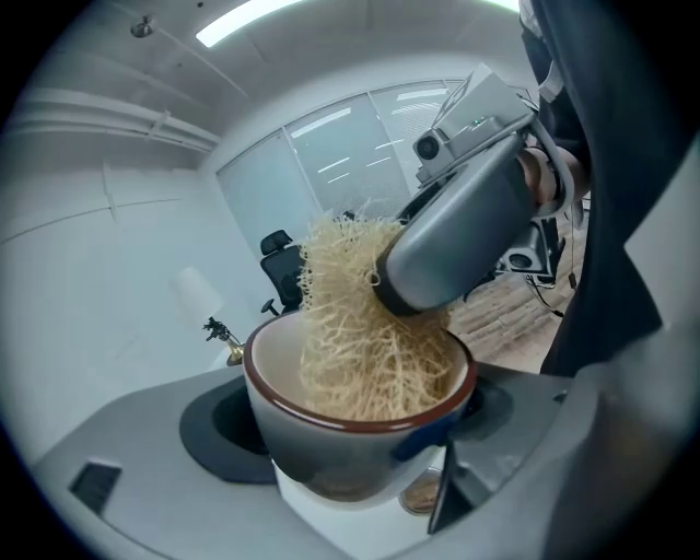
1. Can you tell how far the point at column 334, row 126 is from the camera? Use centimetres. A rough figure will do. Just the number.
155
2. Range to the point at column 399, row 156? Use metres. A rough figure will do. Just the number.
1.69
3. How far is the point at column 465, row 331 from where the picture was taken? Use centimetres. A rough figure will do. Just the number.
125
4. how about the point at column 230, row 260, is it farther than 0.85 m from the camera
yes
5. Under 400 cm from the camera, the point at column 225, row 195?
yes
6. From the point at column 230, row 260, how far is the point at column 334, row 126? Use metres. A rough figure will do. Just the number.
2.16
